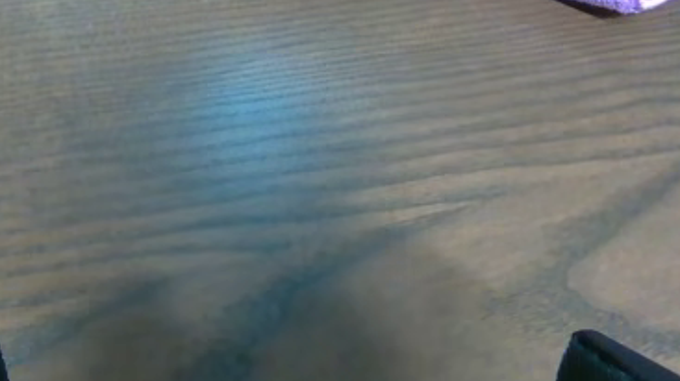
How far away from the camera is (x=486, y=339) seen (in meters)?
0.200

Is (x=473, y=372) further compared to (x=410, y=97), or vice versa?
(x=410, y=97)

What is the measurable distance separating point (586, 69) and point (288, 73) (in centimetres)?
12.5

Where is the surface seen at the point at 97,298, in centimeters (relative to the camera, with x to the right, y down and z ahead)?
(-7.6, 3.4, 18.4)

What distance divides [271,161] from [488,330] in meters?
0.091

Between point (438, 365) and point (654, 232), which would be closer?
point (438, 365)

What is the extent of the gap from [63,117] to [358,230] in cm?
11.4

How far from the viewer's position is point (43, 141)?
0.204 meters

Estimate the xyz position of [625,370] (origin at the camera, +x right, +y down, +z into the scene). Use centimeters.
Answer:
(3.7, 2.3, 8.4)

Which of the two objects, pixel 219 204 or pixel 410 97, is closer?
pixel 219 204

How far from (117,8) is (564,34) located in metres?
0.190

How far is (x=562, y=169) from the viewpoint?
0.769 feet

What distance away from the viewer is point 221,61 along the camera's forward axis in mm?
231

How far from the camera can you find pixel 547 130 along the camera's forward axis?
0.242m

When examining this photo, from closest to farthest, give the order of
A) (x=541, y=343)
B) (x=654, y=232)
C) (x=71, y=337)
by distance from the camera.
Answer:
1. (x=71, y=337)
2. (x=541, y=343)
3. (x=654, y=232)

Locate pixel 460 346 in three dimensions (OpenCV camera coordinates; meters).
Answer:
(0.037, 0.049, 0.198)

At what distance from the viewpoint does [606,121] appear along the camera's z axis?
9.77 inches

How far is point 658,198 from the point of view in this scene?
23.5cm

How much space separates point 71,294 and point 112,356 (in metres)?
0.024

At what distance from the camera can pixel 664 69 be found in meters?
0.266

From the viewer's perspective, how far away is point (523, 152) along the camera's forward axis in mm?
235

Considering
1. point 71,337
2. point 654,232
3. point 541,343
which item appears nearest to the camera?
point 71,337

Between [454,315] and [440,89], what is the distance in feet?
0.294
